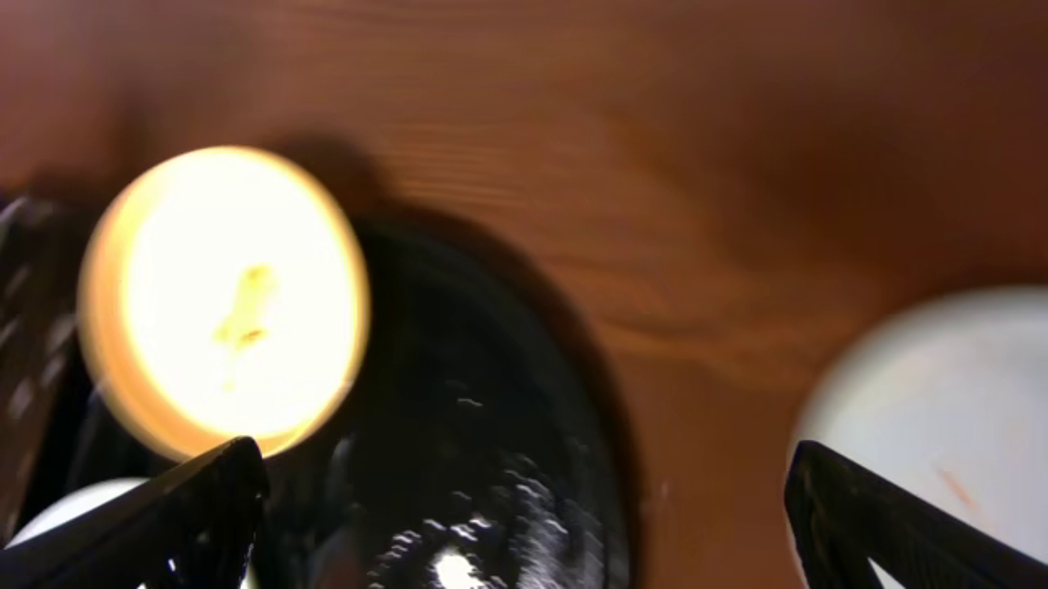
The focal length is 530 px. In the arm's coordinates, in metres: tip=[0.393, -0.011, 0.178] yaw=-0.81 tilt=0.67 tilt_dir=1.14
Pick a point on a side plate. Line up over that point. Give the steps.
Side plate: pixel (934, 411)
Where the gripper would land: (623, 427)
Error right in the image: about 0.135 m
Error up in the image: about 0.010 m
Image right, in the arm's axes = (cos(yaw), sin(yaw)) = (cos(-0.81), sin(-0.81)) = (0.689, -0.724)
Image up, in the arm's axes = (-sin(yaw), cos(yaw)) = (0.724, 0.689)
Move = error right * image right + error up * image up = 0.135 * (0.689, -0.724) + 0.010 * (0.724, 0.689) = (0.100, -0.091) m
Target = tip + move = (0.393, -0.011) + (0.100, -0.091) = (0.493, -0.102) m
Distance to move = sqrt(0.100^2 + (-0.091)^2) = 0.135 m
Lined up before the move (within 0.02 m)? 0.135 >= 0.02, so no
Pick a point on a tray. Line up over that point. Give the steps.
Tray: pixel (477, 458)
Where the gripper would land: (623, 427)
Error right in the image: about -0.077 m
Error up in the image: about -0.018 m
Image right, in the arm's axes = (cos(yaw), sin(yaw)) = (cos(-0.81), sin(-0.81)) = (0.689, -0.724)
Image up, in the arm's axes = (-sin(yaw), cos(yaw)) = (0.724, 0.689)
Move = error right * image right + error up * image up = -0.077 * (0.689, -0.724) + (-0.018) * (0.724, 0.689) = (-0.066, 0.043) m
Target = tip + move = (0.393, -0.011) + (-0.066, 0.043) = (0.327, 0.032) m
Distance to move = sqrt((-0.066)^2 + 0.043^2) = 0.079 m
Lined up before the move (within 0.02 m)? 0.079 >= 0.02, so no
